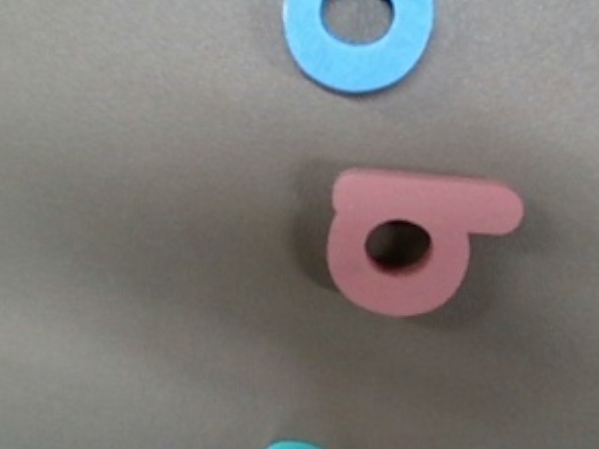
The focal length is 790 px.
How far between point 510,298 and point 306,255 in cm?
3.8

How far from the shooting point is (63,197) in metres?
0.142

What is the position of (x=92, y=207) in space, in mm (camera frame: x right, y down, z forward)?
(-36, -3, 142)

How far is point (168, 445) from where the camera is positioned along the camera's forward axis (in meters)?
0.153

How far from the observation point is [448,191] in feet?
0.423

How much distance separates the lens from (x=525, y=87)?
0.432 ft

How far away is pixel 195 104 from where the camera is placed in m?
0.137

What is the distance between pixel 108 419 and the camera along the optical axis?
15.2 centimetres

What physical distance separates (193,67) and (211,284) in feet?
0.126

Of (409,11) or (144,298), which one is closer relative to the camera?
(409,11)

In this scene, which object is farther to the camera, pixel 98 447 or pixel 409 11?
pixel 98 447

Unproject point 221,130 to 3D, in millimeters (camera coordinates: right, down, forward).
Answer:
(-13, -16, 137)

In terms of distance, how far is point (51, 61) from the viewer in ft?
0.448

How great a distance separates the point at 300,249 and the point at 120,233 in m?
0.032

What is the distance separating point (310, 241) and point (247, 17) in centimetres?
4.0

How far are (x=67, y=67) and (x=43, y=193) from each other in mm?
23

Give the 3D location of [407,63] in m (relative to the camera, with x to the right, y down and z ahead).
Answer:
(0.018, -0.026, 0.126)

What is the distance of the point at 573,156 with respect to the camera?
134 mm

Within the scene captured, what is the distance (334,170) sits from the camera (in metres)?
0.138
